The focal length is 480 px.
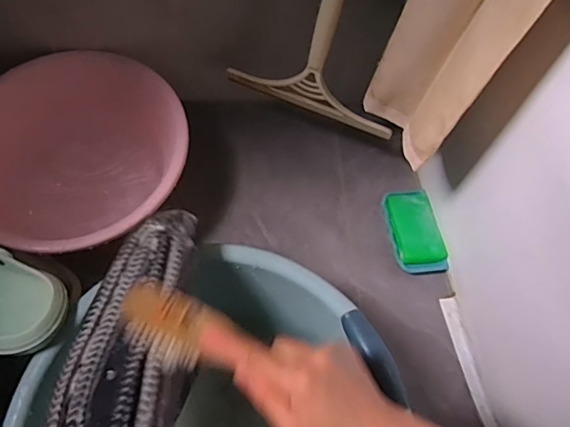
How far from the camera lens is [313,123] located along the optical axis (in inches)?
32.39

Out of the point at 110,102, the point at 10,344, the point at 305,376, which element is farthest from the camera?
the point at 110,102

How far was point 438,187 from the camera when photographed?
0.714 m

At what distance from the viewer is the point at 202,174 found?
2.430 feet

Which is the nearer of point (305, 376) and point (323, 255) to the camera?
point (305, 376)

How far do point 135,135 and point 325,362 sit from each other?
482 millimetres

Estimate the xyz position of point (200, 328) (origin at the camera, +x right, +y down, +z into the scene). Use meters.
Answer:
(-0.070, 0.093, 0.402)

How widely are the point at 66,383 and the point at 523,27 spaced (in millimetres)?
476

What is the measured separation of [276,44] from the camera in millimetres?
660

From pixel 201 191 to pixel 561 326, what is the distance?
478 millimetres

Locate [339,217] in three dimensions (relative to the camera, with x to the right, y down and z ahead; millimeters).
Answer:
(81, 3, 747)

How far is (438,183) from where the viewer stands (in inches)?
27.93

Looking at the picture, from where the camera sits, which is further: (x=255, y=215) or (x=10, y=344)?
(x=255, y=215)

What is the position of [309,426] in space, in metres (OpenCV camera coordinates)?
(0.016, 0.155, 0.376)

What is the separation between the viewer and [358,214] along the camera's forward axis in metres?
0.749

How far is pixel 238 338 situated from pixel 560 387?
312 mm

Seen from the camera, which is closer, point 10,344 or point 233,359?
point 233,359

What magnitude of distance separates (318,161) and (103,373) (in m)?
0.488

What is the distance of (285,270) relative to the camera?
1.755 feet

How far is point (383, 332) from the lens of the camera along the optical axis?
691 mm

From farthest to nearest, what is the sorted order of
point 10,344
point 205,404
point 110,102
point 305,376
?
point 110,102
point 205,404
point 10,344
point 305,376

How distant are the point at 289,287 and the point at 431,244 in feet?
0.865

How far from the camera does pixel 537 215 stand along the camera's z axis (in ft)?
1.630
